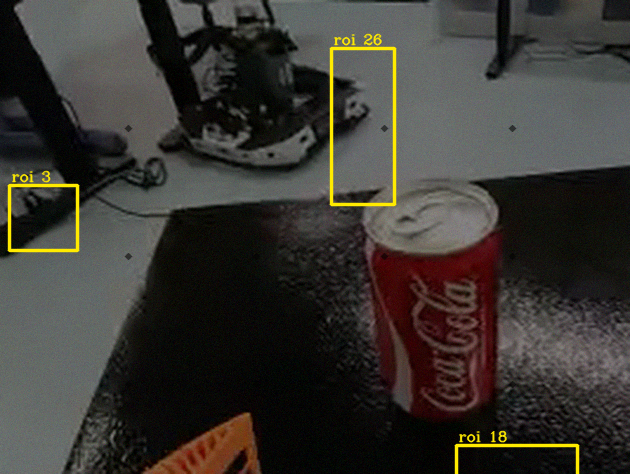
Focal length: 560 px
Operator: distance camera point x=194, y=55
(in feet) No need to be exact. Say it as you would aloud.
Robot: Ten feet
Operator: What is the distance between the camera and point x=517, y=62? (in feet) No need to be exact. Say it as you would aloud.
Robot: Nine feet
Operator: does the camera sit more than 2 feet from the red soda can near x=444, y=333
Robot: No
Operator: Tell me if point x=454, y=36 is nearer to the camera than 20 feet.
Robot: Yes
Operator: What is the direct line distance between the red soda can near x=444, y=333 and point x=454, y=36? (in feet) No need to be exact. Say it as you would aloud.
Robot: Eleven feet
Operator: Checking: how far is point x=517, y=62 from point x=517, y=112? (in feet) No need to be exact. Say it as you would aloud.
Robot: Two feet
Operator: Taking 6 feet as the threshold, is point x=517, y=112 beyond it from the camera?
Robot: Yes
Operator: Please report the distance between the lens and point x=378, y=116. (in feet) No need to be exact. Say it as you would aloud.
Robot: Eight feet
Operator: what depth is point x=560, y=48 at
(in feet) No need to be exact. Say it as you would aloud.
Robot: Nine feet
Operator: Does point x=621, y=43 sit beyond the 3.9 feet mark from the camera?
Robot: Yes
